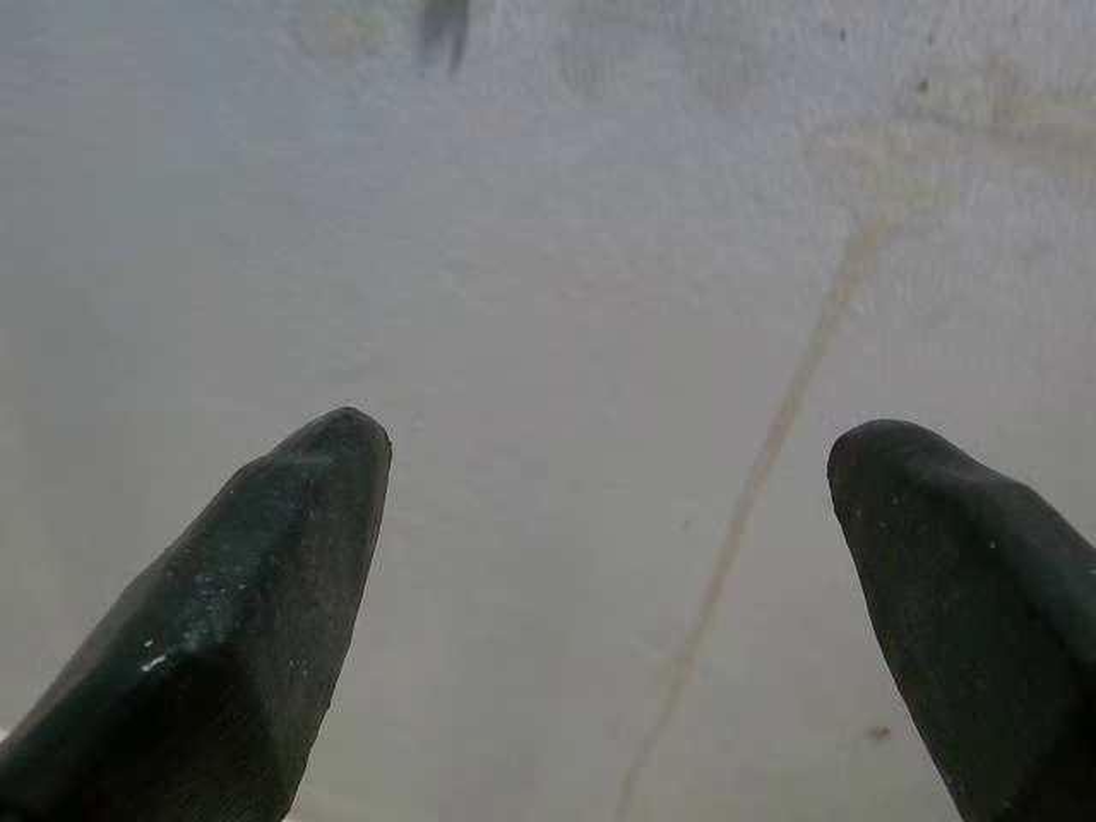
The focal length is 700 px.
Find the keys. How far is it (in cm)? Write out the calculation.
Position in the image: (446, 29)
Opposite edges: (416, 35), (467, 40)
Span in pixels = sqrt((467 - 416)^2 + (40 - 35)^2) = 51 px
Real span: about 2.1 cm
Distance from the camera = focal length * real span / span in pixels = 700 * 2.1 / 51 = 28.8 cm
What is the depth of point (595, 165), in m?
0.288
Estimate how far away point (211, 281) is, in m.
0.369
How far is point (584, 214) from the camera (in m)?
0.301
